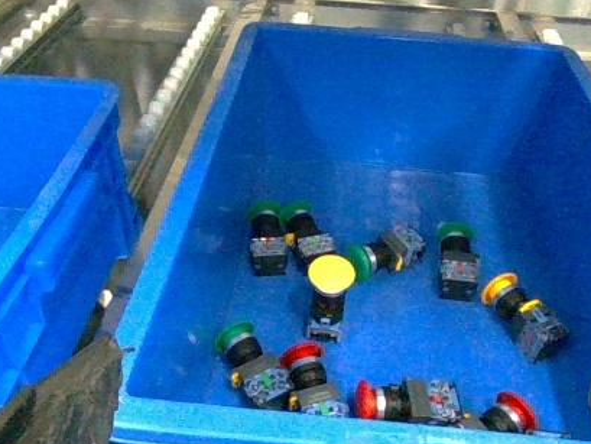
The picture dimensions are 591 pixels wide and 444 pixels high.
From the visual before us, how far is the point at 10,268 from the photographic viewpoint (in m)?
0.370

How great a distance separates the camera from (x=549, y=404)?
48.2 cm

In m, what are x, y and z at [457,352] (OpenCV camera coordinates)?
(0.150, 0.120, 0.528)

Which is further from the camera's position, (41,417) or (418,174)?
(418,174)

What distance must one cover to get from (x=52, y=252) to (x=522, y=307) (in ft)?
1.329

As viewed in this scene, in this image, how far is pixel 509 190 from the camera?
718mm

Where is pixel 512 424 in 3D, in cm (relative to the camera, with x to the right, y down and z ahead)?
(16.4, 15.3, 42.8)

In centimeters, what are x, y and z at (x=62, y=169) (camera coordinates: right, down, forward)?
(-18.2, -4.1, 45.4)

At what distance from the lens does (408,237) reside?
60.1cm

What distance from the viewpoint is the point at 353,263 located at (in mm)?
583

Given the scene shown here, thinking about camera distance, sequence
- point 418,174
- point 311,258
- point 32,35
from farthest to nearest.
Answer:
point 32,35 > point 418,174 > point 311,258

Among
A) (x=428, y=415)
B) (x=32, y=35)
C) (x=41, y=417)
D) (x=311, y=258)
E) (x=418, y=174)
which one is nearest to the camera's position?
(x=41, y=417)

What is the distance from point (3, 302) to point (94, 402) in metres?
0.318

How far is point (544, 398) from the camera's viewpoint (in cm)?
48.8

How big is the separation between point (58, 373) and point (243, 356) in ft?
1.333

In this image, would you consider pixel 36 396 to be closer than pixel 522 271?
Yes

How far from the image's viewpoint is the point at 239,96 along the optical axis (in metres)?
0.587

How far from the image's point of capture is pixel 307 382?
45.8cm

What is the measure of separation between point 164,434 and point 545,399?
1.152 ft

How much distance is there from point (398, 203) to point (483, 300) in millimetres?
175

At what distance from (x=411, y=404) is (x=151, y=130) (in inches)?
17.96

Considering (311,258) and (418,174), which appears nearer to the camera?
(311,258)

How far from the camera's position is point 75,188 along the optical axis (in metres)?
0.456
